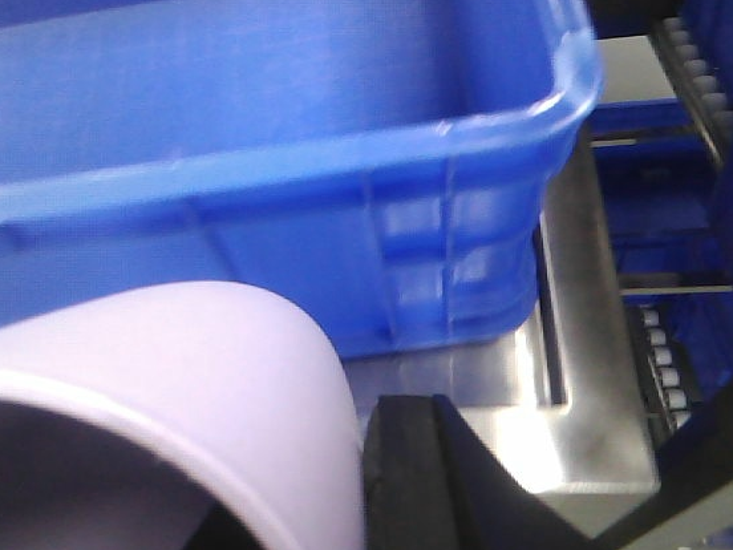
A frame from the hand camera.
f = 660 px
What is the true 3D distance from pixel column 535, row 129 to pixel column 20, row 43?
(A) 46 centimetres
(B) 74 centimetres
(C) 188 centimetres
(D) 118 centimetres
(A) 46 centimetres
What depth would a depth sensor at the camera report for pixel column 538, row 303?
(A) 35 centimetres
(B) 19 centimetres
(A) 35 centimetres
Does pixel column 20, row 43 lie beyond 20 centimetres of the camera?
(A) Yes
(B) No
(A) Yes
